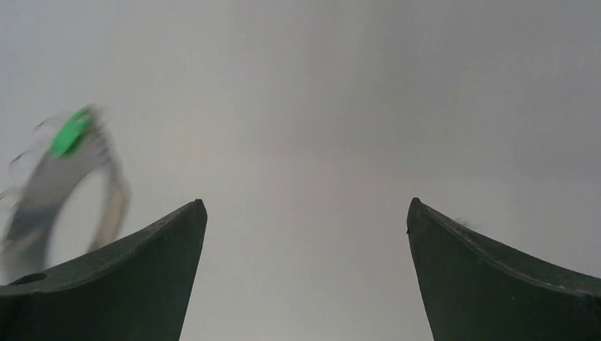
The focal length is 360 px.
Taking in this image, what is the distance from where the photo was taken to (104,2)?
365 millimetres

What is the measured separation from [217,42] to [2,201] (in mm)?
268

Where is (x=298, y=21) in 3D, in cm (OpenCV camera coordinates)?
(-0.1, -12.5, 30.1)

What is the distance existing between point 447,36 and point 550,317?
249 mm

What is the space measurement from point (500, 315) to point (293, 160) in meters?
0.22

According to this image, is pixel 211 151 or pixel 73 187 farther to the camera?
pixel 73 187

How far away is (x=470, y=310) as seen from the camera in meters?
0.09

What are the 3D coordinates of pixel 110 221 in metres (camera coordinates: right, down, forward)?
(-0.169, 0.046, 0.321)

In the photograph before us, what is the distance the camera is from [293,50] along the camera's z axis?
299 mm

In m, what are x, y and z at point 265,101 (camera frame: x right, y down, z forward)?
(-0.029, -0.057, 0.298)

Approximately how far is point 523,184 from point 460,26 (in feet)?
0.41

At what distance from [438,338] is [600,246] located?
180 mm

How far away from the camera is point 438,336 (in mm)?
113

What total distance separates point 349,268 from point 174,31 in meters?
0.26

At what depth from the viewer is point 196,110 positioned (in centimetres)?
31.5

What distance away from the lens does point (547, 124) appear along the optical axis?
0.24 m

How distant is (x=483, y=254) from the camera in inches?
3.52

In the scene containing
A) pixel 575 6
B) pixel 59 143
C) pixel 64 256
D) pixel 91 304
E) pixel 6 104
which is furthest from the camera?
pixel 6 104

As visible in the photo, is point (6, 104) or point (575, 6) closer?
point (575, 6)

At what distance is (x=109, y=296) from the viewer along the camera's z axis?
7.8 centimetres

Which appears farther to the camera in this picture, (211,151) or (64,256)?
(64,256)

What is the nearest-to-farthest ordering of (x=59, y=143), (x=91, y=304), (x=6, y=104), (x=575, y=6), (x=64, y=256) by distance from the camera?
(x=91, y=304)
(x=575, y=6)
(x=64, y=256)
(x=59, y=143)
(x=6, y=104)

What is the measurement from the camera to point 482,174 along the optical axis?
0.24 metres
